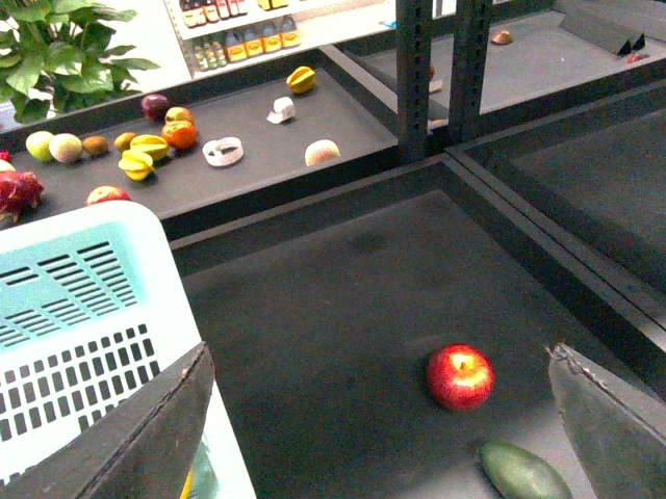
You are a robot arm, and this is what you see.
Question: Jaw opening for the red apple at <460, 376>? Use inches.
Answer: 3.2 inches

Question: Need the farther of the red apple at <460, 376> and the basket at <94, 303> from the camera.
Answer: the red apple

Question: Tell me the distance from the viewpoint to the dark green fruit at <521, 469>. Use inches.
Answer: 17.0 inches

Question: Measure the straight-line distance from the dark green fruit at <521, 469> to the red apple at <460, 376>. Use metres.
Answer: 0.111 metres

